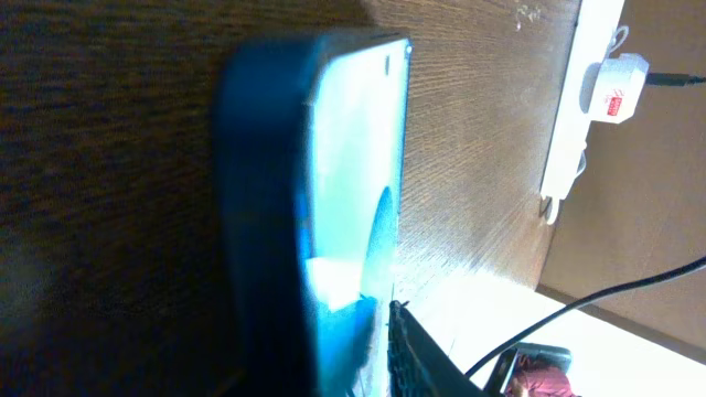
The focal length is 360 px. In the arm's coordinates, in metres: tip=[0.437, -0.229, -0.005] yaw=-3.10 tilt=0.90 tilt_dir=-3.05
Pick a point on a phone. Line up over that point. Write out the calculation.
Phone: pixel (353, 165)
Where the gripper would land: (350, 325)
Gap right in the picture ~ -0.004 m
Gap up in the picture ~ 0.047 m
Picture right, in the arm's axes = (cos(yaw), sin(yaw)) = (cos(-3.10), sin(-3.10)) = (-0.999, -0.042)
Picture up, in the arm's axes = (-sin(yaw), cos(yaw)) = (0.042, -0.999)
Move = gap right * picture right + gap up * picture up = -0.004 * (-0.999, -0.042) + 0.047 * (0.042, -0.999) = (0.006, -0.047) m
New position = tip + move = (0.437, -0.229) + (0.006, -0.047) = (0.443, -0.276) m
Distance to move = sqrt(0.006**2 + (-0.047)**2) = 0.047 m
Lined up before moving (within 0.02 m)? 0.047 >= 0.02, so no
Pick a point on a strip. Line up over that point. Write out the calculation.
Strip: pixel (579, 99)
Where the gripper would land: (350, 325)
Gap right in the picture ~ 0.336 m
Gap up in the picture ~ 0.022 m
Picture right, in the arm's axes = (cos(yaw), sin(yaw)) = (cos(-3.10), sin(-3.10)) = (-0.999, -0.042)
Picture up, in the arm's axes = (-sin(yaw), cos(yaw)) = (0.042, -0.999)
Move = gap right * picture right + gap up * picture up = 0.336 * (-0.999, -0.042) + 0.022 * (0.042, -0.999) = (-0.335, -0.036) m
New position = tip + move = (0.437, -0.229) + (-0.335, -0.036) = (0.102, -0.265) m
Distance to move = sqrt((-0.335)**2 + (-0.036)**2) = 0.337 m
Lined up before moving (within 0.02 m)? 0.337 >= 0.02, so no
